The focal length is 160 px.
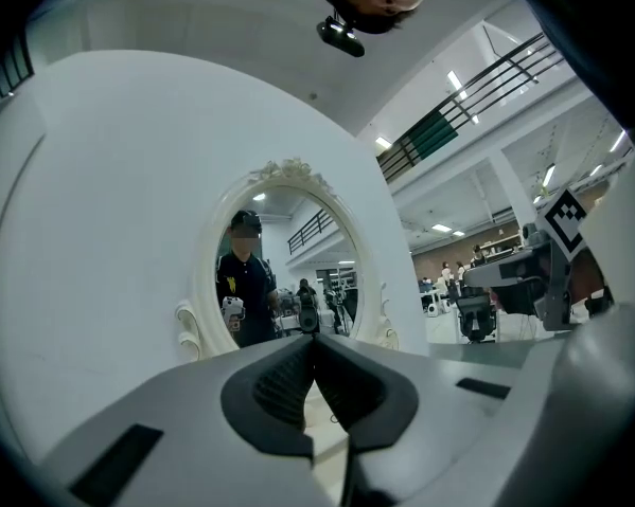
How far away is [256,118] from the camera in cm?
54.3

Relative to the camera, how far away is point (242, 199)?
0.397m

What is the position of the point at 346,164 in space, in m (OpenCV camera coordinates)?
(0.153, -0.473, 0.781)

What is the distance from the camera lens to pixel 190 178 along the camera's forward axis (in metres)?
0.350

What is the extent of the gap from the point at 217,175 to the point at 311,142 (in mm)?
493

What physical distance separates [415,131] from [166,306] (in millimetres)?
4572

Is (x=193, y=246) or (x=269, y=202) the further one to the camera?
(x=269, y=202)

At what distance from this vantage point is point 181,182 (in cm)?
33.4

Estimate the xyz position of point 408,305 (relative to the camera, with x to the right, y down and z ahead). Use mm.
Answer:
(448, 254, 707)

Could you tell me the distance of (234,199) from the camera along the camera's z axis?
1.273 ft

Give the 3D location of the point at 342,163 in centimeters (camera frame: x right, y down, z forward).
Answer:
(13.4, -47.0, 76.6)

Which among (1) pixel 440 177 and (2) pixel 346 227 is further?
(1) pixel 440 177

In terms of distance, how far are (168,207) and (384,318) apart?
29.28 inches

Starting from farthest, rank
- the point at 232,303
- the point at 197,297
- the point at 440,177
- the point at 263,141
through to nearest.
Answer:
the point at 440,177, the point at 263,141, the point at 232,303, the point at 197,297

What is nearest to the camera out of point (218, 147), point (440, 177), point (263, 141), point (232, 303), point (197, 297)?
point (197, 297)

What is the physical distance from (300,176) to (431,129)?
391.5 cm

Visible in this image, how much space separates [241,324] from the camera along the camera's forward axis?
0.351 metres

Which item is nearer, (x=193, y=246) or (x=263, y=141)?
(x=193, y=246)

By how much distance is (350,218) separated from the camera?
58.0 centimetres

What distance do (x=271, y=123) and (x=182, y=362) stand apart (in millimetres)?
883

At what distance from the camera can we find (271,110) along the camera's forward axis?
0.613m

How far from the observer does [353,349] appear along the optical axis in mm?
82

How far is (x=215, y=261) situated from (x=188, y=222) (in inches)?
4.92
